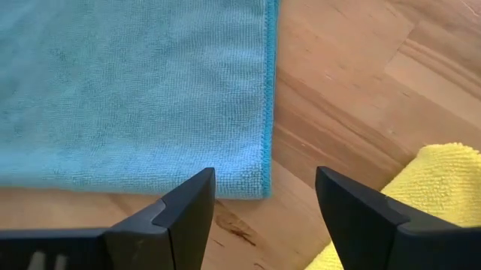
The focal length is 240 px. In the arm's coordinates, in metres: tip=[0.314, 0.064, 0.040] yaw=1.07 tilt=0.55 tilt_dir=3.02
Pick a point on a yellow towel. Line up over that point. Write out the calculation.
Yellow towel: at (437, 184)
Spot straight below the gripper: (277, 175)
Error right in the picture ≈ 0.085 m
Error up in the picture ≈ -0.004 m
Picture right, in the arm's axes = (cos(yaw), sin(yaw)) = (cos(1.07), sin(1.07)) = (0.480, 0.877)
Picture up, in the arm's axes = (-sin(yaw), cos(yaw)) = (-0.877, 0.480)
Move = error right * picture right + error up * picture up = 0.085 * (0.480, 0.877) + (-0.004) * (-0.877, 0.480) = (0.044, 0.073) m
Target = tip + move = (0.314, 0.064) + (0.044, 0.073) = (0.358, 0.137) m
Distance to move = sqrt(0.044^2 + 0.073^2) = 0.085 m
Lined up before the move (within 0.02 m)? 0.085 >= 0.02, so no
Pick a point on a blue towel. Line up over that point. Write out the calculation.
Blue towel: at (137, 76)
Spot straight below the gripper: (277, 175)
Error right in the picture ≈ -0.106 m
Error up in the picture ≈ 0.075 m
Picture right, in the arm's axes = (cos(yaw), sin(yaw)) = (cos(1.07), sin(1.07)) = (0.480, 0.877)
Picture up, in the arm's axes = (-sin(yaw), cos(yaw)) = (-0.877, 0.480)
Move = error right * picture right + error up * picture up = -0.106 * (0.480, 0.877) + 0.075 * (-0.877, 0.480) = (-0.117, -0.057) m
Target = tip + move = (0.314, 0.064) + (-0.117, -0.057) = (0.197, 0.007) m
Distance to move = sqrt((-0.117)^2 + (-0.057)^2) = 0.130 m
Lined up before the move (within 0.02 m)? 0.130 >= 0.02, so no
